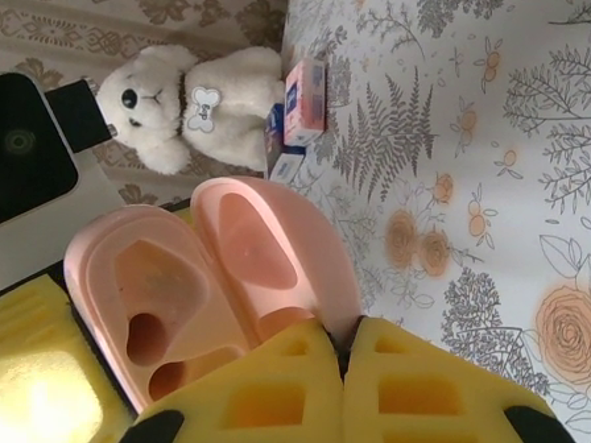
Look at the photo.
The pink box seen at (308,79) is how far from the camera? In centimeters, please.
50.3 cm.
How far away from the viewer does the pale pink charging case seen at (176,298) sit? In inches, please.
3.7 in.
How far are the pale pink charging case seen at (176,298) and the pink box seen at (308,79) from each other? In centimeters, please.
42.1 cm.
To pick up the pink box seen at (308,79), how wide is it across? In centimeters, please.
4.1 cm.
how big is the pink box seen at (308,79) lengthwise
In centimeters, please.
8.6 cm.
